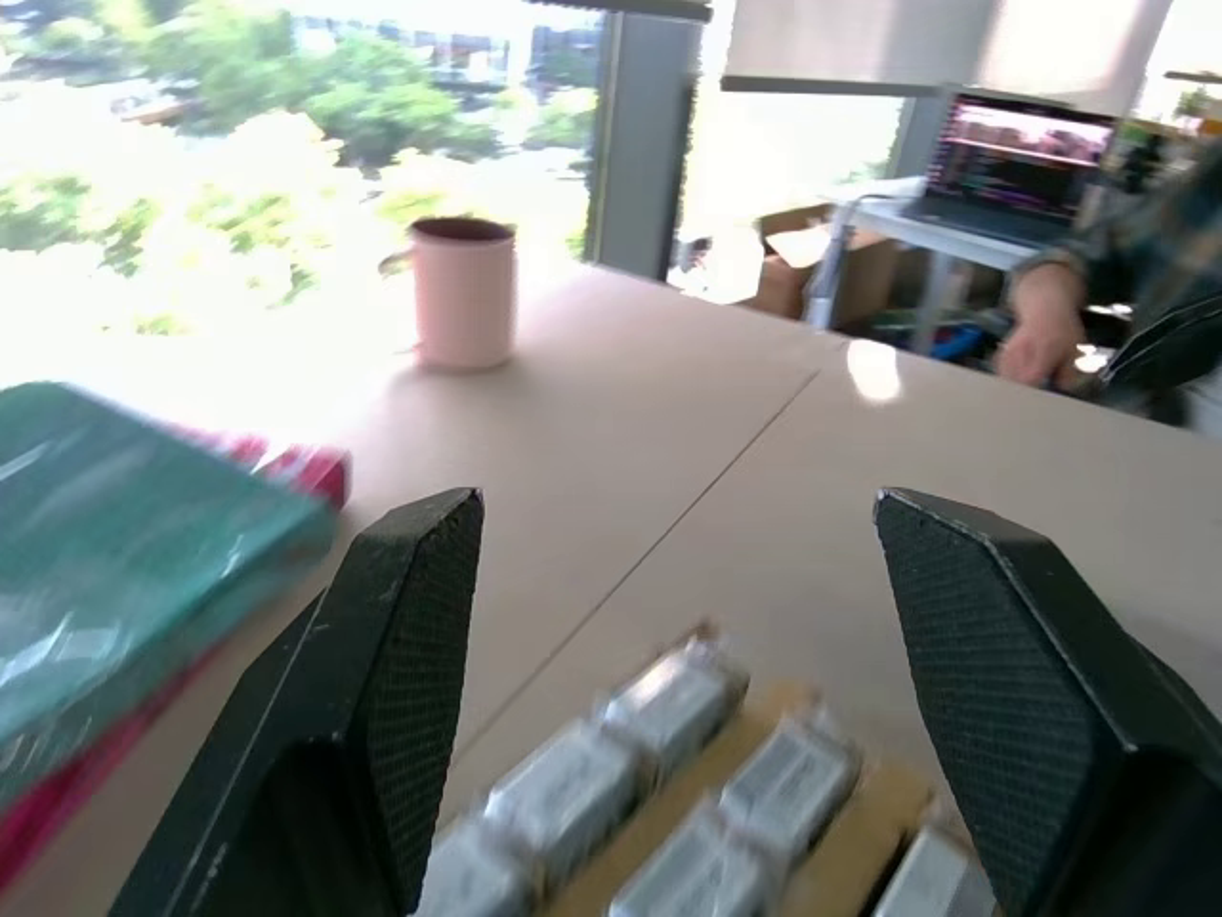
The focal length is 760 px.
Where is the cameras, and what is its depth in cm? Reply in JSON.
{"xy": [631, 755], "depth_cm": 21.7}
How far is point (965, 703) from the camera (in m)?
0.079
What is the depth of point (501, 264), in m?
0.535
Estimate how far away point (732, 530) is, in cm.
40.4
